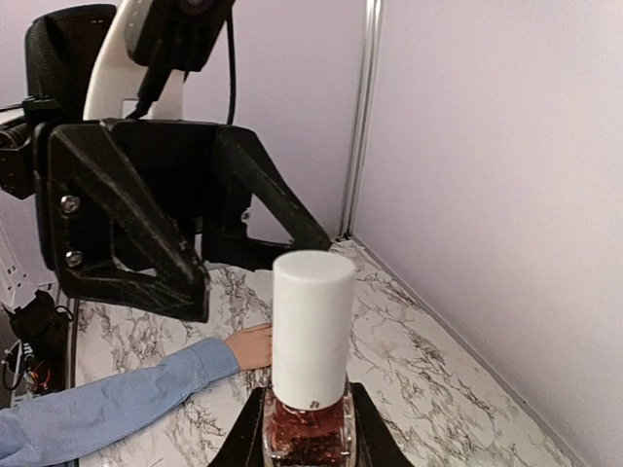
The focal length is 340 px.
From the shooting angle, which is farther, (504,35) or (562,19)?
(504,35)

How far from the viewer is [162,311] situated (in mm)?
83

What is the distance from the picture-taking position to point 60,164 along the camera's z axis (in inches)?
3.43

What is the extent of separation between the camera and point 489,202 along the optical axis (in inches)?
21.24

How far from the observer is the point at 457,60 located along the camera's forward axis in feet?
1.747

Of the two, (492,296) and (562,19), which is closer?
(562,19)

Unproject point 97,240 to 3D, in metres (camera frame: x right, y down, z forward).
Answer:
(-0.072, 0.003, 0.103)

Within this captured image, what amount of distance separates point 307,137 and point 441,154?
0.319 metres

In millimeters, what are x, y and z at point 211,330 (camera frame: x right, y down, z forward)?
(-172, 187, 600)

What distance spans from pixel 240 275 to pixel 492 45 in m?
0.694

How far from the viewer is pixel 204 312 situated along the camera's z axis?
7.7 cm

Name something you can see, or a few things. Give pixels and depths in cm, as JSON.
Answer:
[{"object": "cap", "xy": [311, 332], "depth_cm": 6.1}, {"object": "bottle", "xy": [310, 433], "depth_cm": 6.4}]

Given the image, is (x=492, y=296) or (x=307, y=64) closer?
(x=492, y=296)

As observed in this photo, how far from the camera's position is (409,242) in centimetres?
75.0

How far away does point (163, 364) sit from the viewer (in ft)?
1.538

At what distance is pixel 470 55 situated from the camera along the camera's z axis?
50.3 centimetres

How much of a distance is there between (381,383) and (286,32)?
71.1 centimetres

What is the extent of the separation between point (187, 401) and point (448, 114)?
0.690 metres
